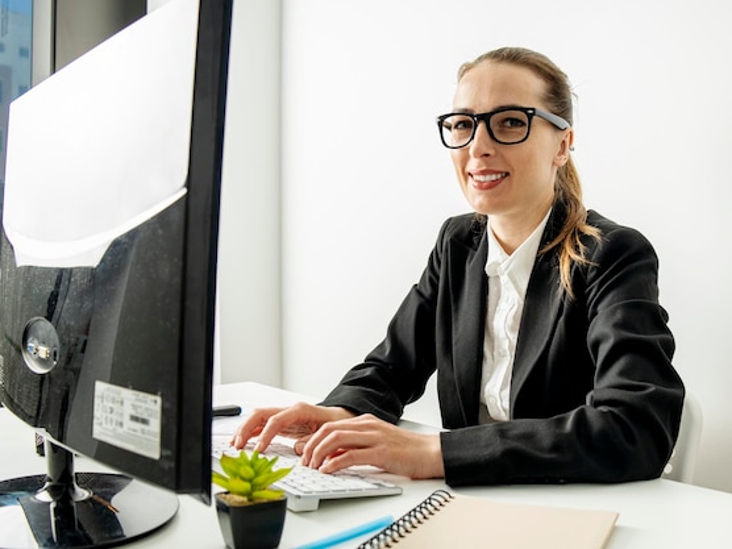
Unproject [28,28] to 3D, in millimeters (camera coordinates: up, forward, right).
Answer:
(786, 2501, -1078)

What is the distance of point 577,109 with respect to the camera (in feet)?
6.05

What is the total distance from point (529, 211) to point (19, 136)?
92 cm

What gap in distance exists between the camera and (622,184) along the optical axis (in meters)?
1.78

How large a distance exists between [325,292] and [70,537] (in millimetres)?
1961

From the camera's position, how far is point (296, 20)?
2.75m

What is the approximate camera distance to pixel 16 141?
0.91 meters

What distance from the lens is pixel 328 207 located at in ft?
8.62

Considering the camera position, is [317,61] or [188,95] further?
[317,61]

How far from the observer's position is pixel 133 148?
622 mm

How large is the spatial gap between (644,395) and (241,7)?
2145 millimetres

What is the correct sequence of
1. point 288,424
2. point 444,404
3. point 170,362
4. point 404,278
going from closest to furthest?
point 170,362 < point 288,424 < point 444,404 < point 404,278

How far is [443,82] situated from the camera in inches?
86.1

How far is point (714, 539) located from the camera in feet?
2.50

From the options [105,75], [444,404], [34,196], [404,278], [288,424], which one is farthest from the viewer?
[404,278]

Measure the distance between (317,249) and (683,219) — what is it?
1330mm

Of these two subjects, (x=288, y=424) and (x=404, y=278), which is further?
(x=404, y=278)

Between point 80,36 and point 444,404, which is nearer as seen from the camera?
point 444,404

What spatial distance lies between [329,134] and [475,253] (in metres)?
1.20

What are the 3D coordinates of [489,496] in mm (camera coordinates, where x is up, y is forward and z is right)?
(-257, 893, 142)

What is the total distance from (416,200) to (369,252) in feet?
0.87

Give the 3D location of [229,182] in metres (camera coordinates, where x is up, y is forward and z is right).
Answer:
(0.32, 2.71, -0.47)

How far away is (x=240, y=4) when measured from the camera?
107 inches
